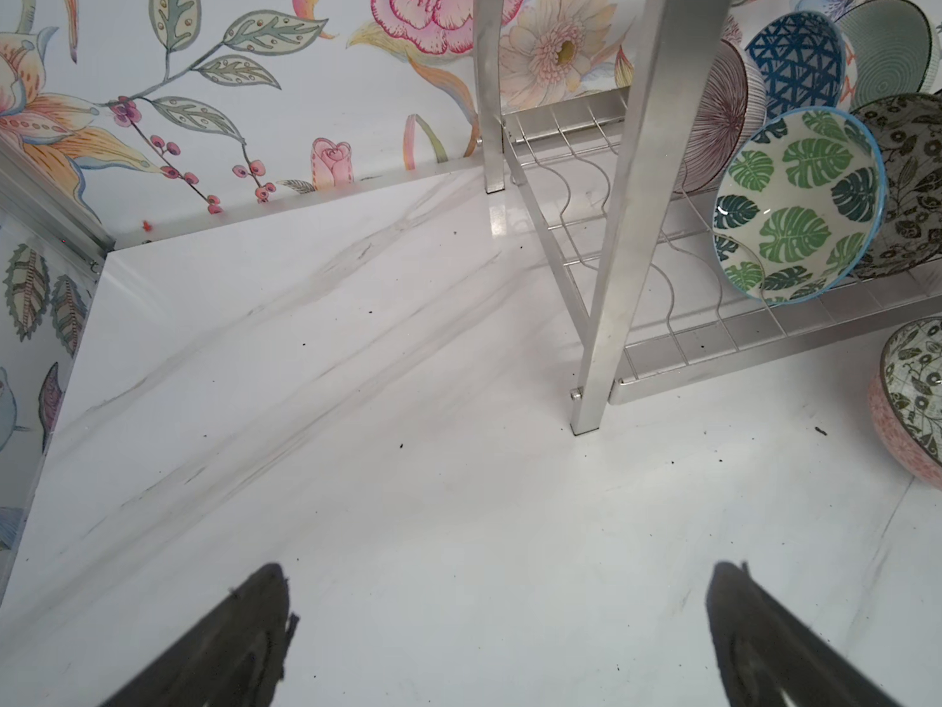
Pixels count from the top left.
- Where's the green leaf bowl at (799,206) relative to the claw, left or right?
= right
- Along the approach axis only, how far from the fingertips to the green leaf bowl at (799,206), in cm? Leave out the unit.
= 27.9
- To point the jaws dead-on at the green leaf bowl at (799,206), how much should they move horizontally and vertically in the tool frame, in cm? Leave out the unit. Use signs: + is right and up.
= (23.9, 2.9)
